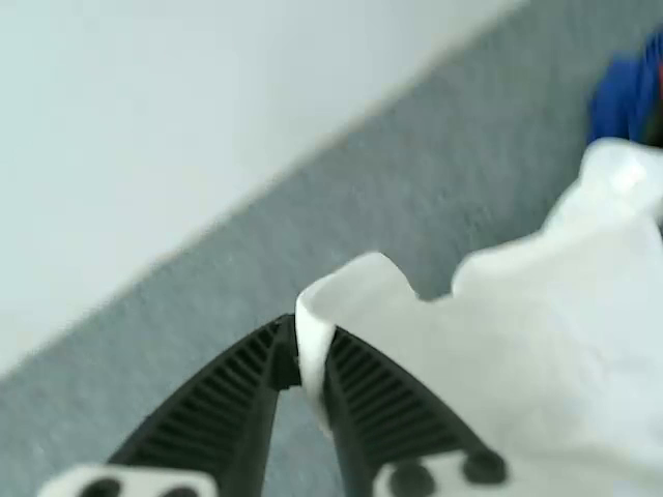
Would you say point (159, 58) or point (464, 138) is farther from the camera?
Point (464, 138).
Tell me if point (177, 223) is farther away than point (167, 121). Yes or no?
Yes.
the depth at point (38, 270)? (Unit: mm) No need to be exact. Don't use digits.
Four hundred eighty-three millimetres.
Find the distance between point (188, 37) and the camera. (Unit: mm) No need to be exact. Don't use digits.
Four hundred six millimetres.
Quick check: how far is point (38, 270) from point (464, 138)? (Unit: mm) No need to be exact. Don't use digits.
Four hundred sixty millimetres.
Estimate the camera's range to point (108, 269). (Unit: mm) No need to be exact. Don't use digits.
Five hundred twenty-three millimetres.
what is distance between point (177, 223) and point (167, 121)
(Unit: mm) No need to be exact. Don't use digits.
One hundred twenty-three millimetres.
